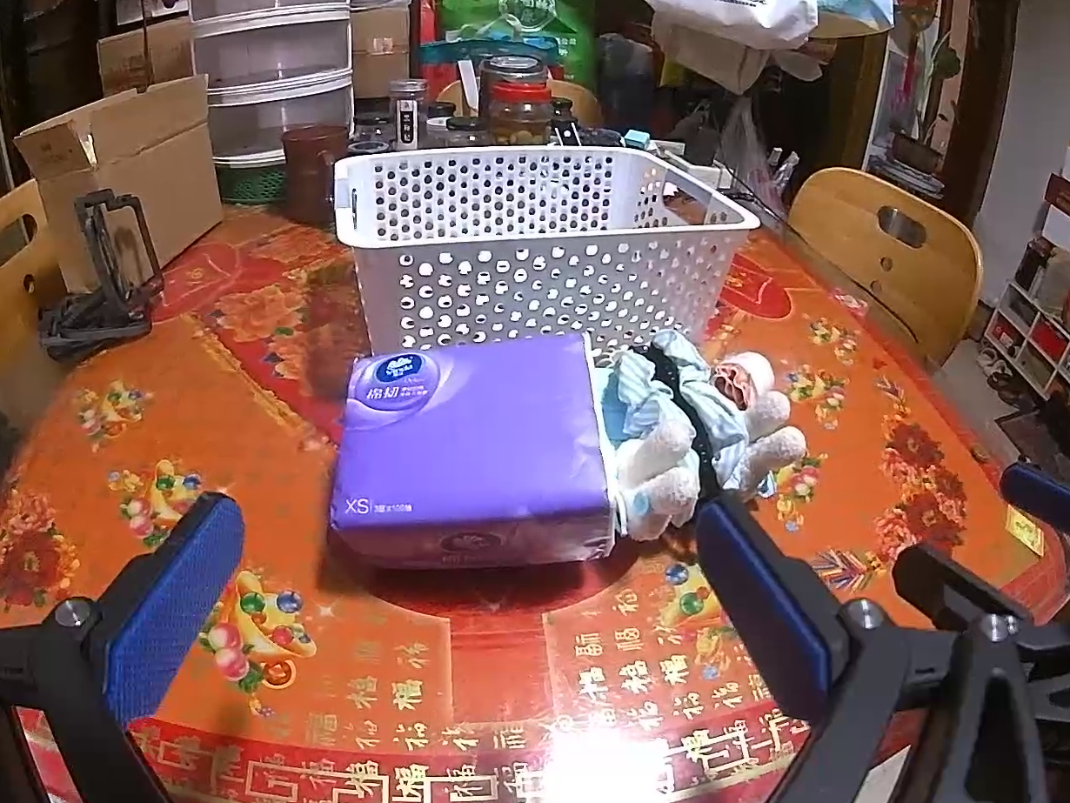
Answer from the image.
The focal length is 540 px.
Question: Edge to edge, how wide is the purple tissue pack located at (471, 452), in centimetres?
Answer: 11.7 centimetres

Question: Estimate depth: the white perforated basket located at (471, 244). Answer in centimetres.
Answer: 32.1 centimetres

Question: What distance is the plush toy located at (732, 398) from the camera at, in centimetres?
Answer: 28.2 centimetres

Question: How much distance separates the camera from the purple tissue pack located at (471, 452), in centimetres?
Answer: 22.4 centimetres

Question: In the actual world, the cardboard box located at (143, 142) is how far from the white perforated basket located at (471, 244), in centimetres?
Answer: 39.8 centimetres

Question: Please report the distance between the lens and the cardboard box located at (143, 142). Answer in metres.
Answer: 0.458 metres

